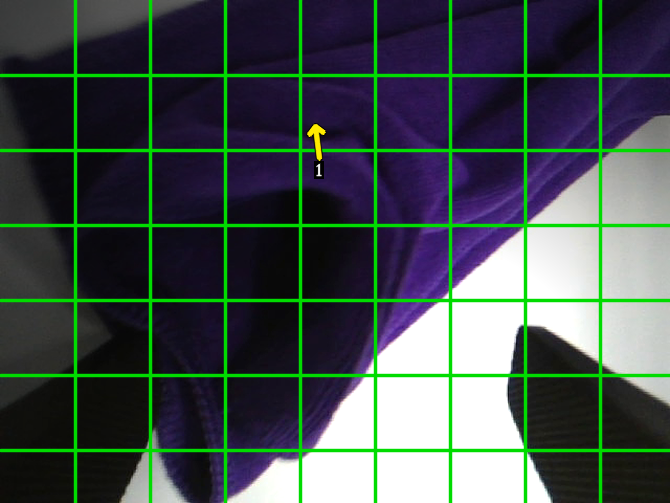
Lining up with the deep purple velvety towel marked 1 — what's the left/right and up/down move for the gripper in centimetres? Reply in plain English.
Move 0.4cm left and 5.0cm up to align with the deep purple velvety towel marked 1.

